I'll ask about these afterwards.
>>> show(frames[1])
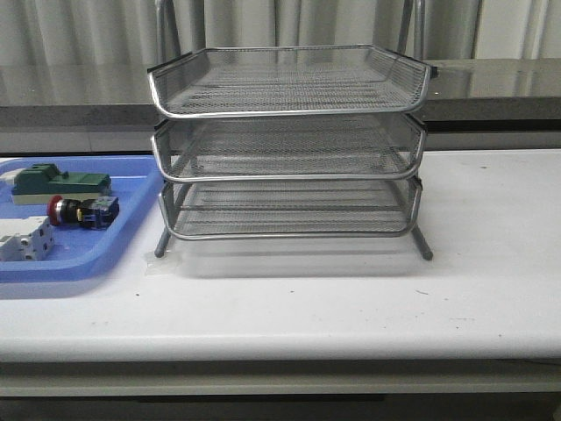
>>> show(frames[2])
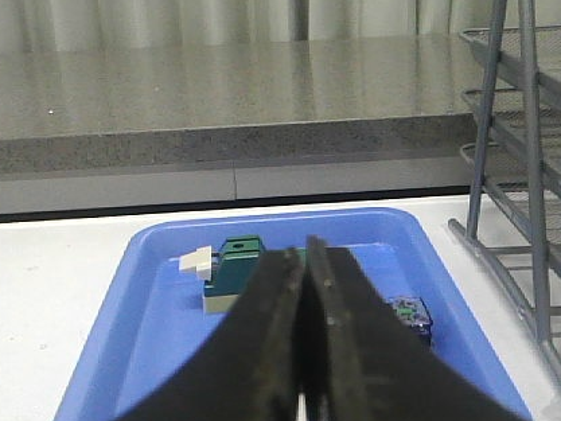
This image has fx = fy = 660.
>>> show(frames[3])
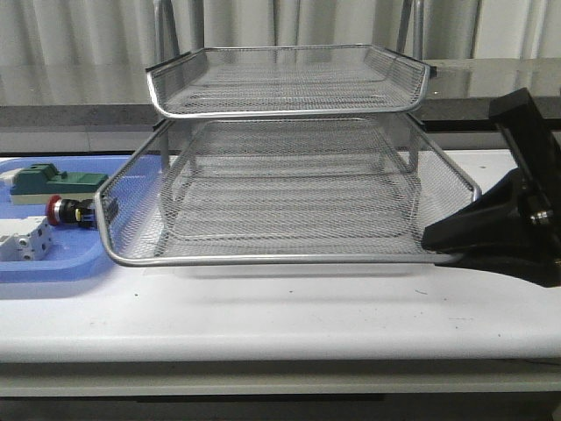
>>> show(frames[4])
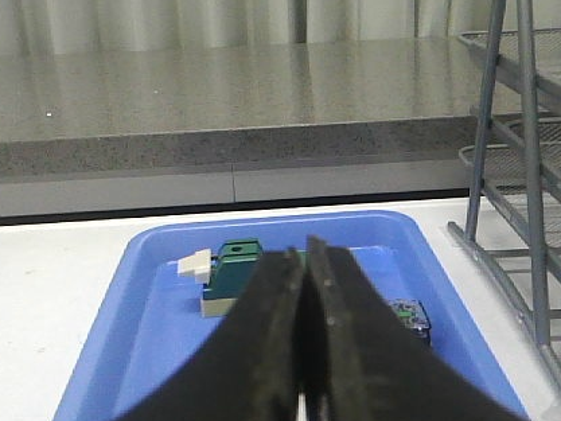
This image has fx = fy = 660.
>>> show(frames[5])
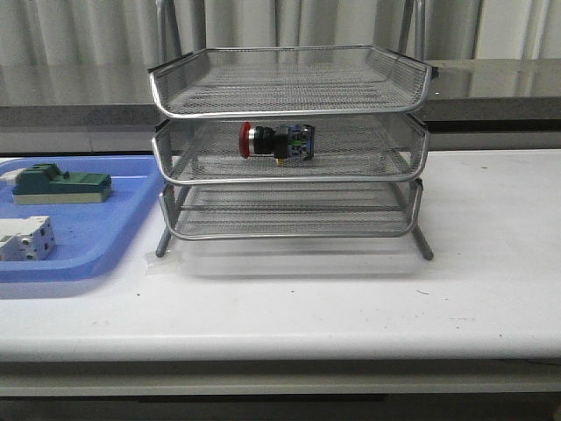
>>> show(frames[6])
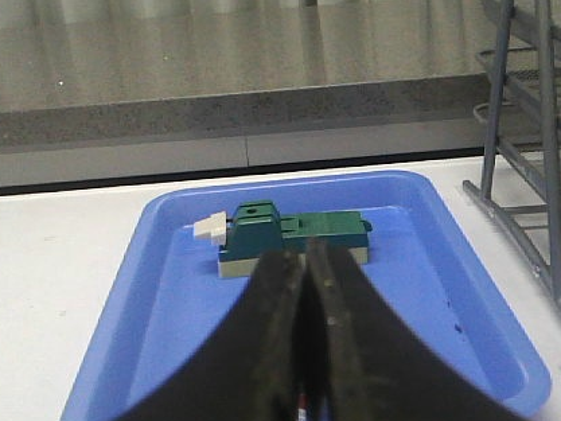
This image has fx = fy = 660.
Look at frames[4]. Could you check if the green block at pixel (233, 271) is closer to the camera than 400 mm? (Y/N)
N
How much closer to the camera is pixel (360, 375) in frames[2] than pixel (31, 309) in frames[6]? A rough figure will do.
451 mm
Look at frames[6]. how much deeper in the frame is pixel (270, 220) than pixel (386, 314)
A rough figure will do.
423 mm
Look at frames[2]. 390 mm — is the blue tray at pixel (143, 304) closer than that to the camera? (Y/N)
N
